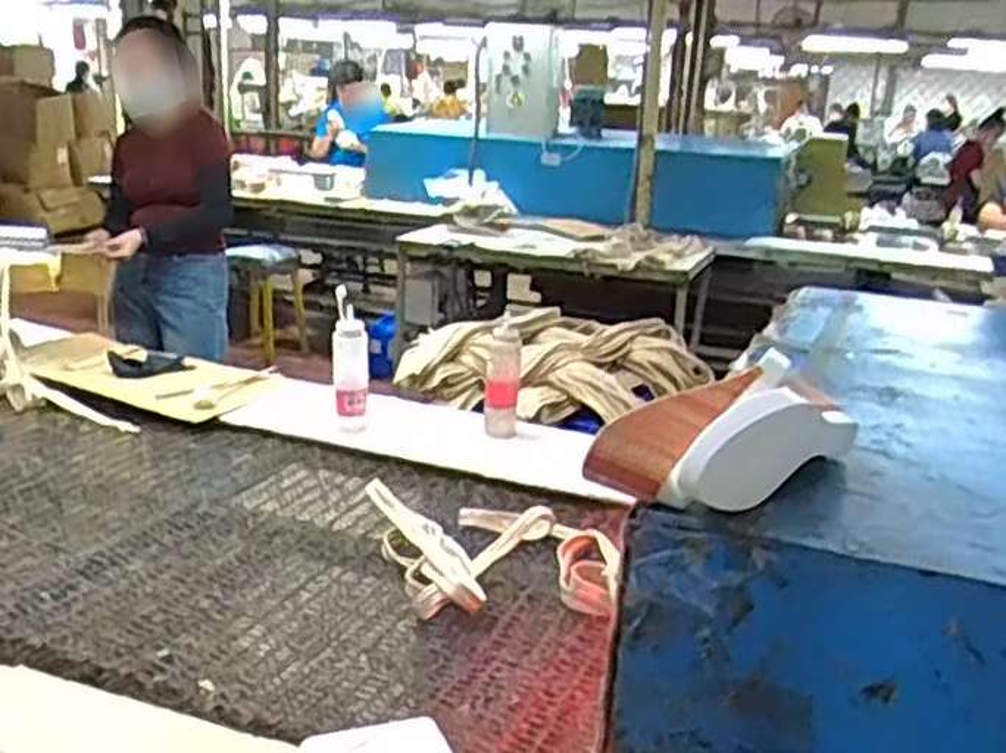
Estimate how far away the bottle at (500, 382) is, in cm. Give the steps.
Edge pixels: (507, 311), (498, 438)
Physical span ~ 22.5 cm
Span in the image = sqrt((507 - 498)**2 + (438 - 311)**2) = 127 px
Focal length ~ 1010 px
Distance = focal length * physical span / span in the image = 1010 * 22.5 / 127 = 178.9 cm
